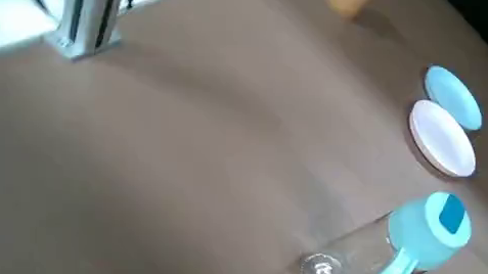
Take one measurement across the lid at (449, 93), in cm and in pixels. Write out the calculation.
Physical span ≈ 18.4 cm
Endpoints: (426, 73), (481, 120)
Span in the image = sqrt((481 - 426)^2 + (120 - 73)^2) = 72 px
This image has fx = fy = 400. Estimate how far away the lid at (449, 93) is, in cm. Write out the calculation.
Depth = focal length * physical span / span in the image = 400 * 18.4 / 72 = 102.2 cm
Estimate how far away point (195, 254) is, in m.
0.43
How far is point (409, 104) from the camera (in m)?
0.85
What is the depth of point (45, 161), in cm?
38.8
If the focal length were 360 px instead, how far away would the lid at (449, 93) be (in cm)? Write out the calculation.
Depth = focal length * physical span / span in the image = 360 * 18.4 / 72 = 92.0 cm
